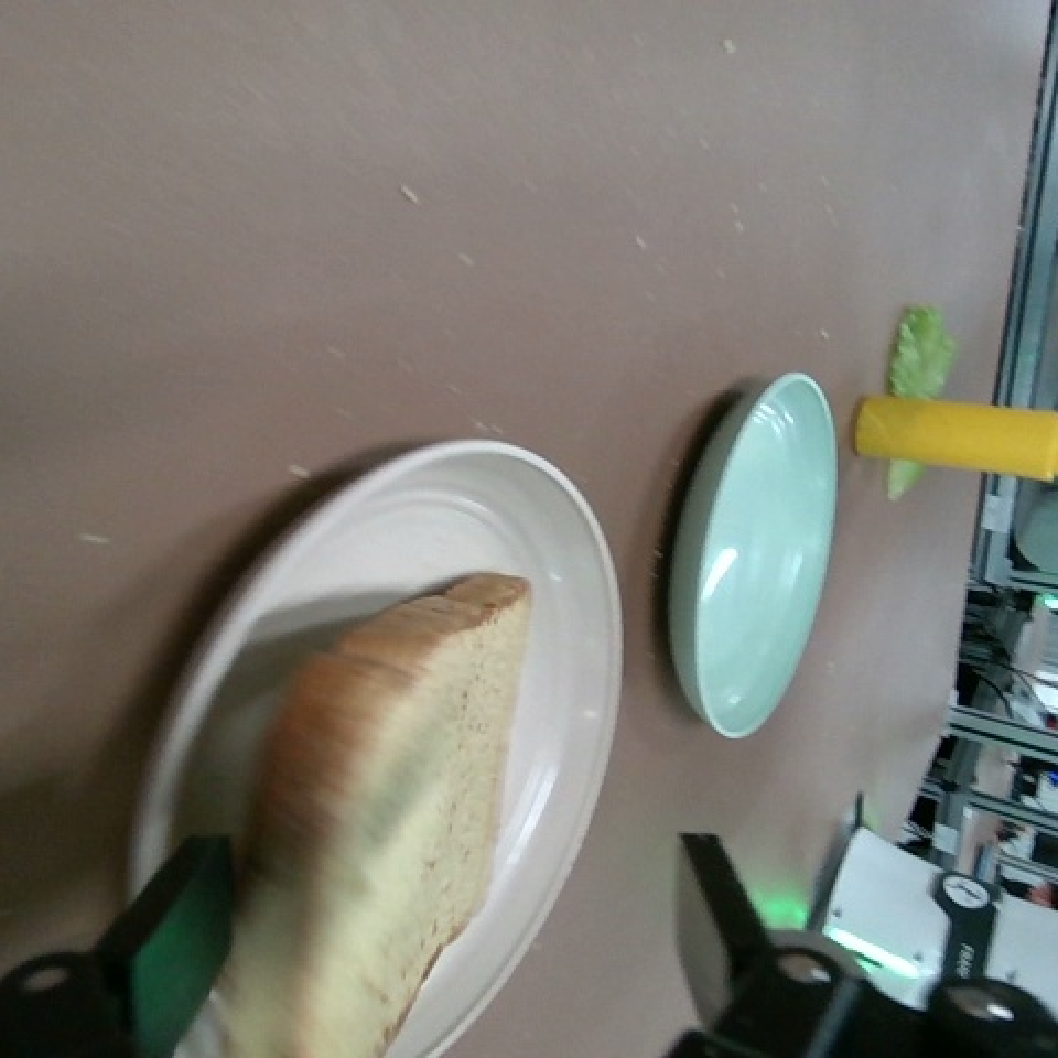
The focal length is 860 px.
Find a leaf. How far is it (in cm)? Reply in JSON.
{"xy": [922, 362], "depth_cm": 72.9}
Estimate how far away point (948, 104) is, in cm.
70.1
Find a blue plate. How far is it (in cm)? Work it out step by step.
Pixel: (759, 508)
Endpoints: (721, 733), (780, 376)
Size in pixels = √((780 - 721)² + (733 - 376)²) = 362 px
Actual size ≈ 18.6 cm
Depth = focal length · actual size / size in pixels = 860 · 18.6 / 362 = 44.2 cm
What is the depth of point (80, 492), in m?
0.17
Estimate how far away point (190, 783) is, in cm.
19.2
